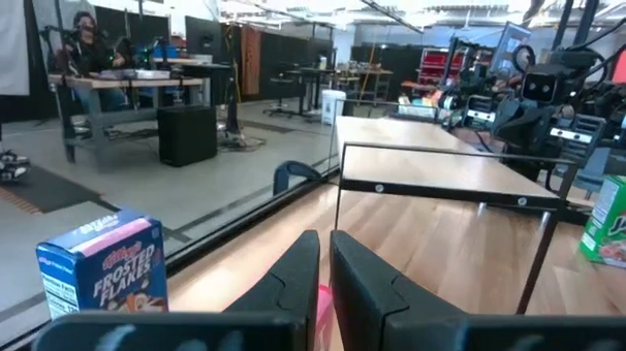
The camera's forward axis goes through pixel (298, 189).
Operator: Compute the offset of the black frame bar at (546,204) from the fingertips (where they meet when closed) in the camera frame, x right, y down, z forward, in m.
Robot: (0.213, -0.005, 0.188)
